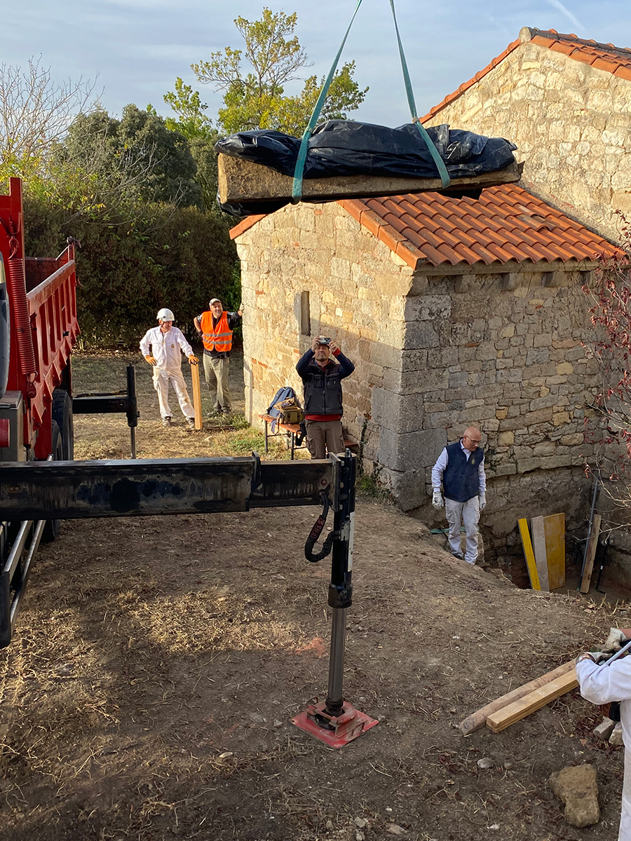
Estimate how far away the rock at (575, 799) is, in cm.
376.4
